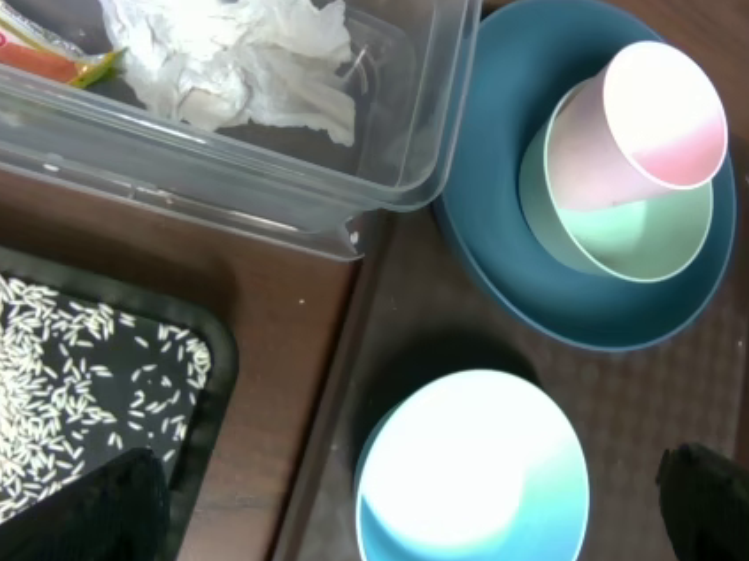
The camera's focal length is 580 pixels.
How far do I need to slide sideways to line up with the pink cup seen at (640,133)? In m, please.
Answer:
That's 0.123 meters right.
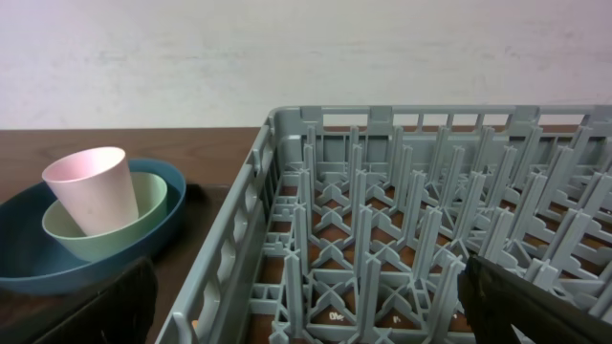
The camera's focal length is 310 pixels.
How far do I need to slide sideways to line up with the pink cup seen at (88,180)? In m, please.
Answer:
That's 0.205 meters left.
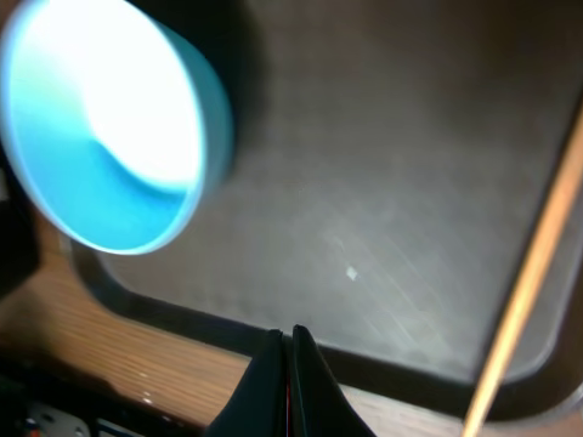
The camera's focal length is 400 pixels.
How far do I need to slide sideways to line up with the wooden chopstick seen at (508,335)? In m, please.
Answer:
That's 0.103 meters right.
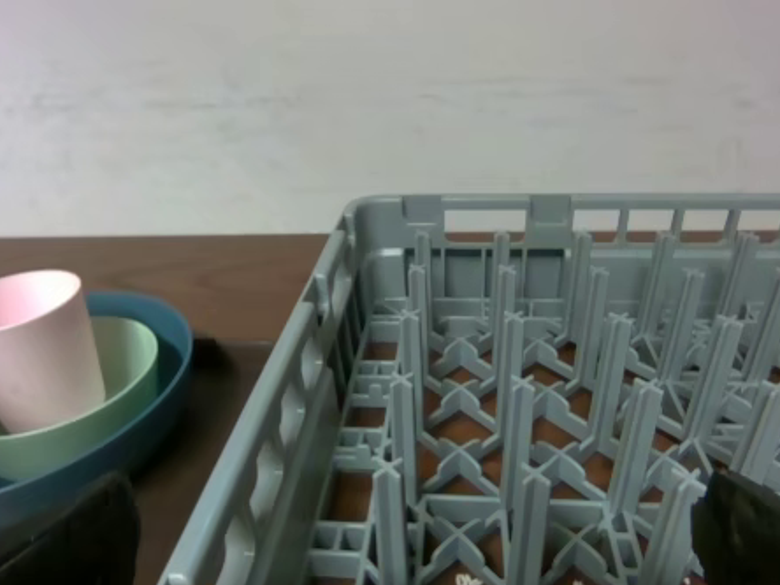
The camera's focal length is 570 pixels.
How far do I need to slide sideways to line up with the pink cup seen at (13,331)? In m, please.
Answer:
That's 0.205 meters left.
